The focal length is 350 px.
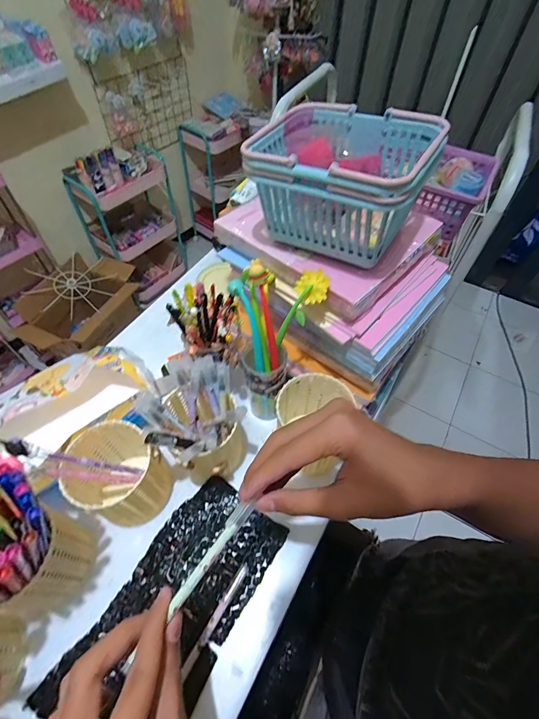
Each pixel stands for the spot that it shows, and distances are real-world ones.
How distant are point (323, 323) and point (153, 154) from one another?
62.80 inches

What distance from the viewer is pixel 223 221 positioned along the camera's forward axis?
426 millimetres

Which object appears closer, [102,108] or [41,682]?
[41,682]

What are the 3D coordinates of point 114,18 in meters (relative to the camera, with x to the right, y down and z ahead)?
(-0.569, -1.253, 1.299)

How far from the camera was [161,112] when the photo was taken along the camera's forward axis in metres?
1.676

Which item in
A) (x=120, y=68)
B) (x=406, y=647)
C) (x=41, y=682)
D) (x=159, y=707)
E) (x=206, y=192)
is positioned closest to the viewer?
(x=159, y=707)

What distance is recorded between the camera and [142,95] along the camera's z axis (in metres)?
1.522

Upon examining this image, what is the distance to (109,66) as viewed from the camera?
54.42 inches

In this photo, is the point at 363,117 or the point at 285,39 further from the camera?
the point at 285,39

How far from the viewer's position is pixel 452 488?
0.869 feet

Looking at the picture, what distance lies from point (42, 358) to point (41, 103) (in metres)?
1.081

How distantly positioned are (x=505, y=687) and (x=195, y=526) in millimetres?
303

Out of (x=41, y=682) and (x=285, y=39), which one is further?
(x=285, y=39)

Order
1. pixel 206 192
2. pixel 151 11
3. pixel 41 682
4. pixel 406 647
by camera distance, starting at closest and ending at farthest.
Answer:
1. pixel 41 682
2. pixel 406 647
3. pixel 151 11
4. pixel 206 192

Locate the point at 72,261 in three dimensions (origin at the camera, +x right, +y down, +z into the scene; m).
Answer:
(-0.865, -0.429, 1.551)

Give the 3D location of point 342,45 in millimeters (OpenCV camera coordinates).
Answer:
(327, -1396, 1574)

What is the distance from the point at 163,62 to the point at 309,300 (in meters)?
1.780

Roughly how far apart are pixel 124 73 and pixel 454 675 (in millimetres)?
2064

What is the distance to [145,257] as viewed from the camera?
182.6 centimetres

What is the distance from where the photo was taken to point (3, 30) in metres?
1.098

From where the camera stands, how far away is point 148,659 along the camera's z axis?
22.6 centimetres

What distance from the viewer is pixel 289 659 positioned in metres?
0.632

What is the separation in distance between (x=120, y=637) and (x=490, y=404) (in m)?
1.925
